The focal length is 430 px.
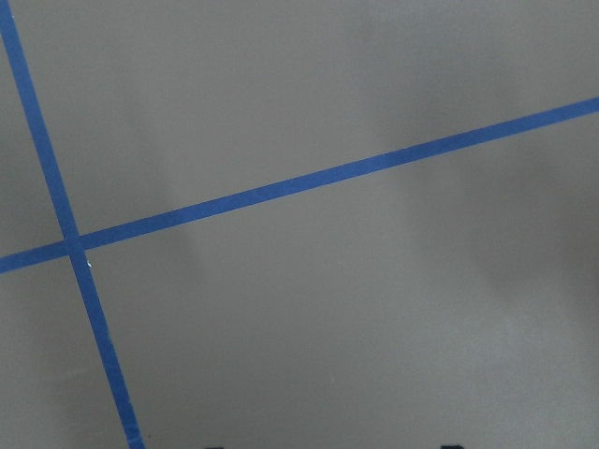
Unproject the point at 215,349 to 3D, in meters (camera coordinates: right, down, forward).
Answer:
(-0.057, 0.084, 0.297)

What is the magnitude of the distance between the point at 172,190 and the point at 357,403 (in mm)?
195

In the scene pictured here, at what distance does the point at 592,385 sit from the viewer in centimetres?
31.9

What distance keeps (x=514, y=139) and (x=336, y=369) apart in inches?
8.00

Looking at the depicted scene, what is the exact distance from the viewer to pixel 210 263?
0.961 feet

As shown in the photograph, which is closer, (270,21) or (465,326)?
(270,21)

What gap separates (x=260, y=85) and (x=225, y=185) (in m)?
0.071

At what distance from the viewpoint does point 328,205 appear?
0.973ft

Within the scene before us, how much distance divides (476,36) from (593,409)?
0.932 ft

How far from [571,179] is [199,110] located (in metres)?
0.264

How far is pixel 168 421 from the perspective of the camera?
0.297 meters

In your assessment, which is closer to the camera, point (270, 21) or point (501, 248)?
point (270, 21)

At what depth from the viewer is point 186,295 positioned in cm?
29.3

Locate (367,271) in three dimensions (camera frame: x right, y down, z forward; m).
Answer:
(0.047, 0.032, 0.301)

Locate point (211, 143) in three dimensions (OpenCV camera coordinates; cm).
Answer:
(-5.9, -5.5, 28.8)

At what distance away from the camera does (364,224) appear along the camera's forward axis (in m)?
0.299

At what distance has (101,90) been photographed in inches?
11.06

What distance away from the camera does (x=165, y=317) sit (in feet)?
0.961

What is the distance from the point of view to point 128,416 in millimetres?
295

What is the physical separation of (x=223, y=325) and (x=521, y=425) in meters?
0.229
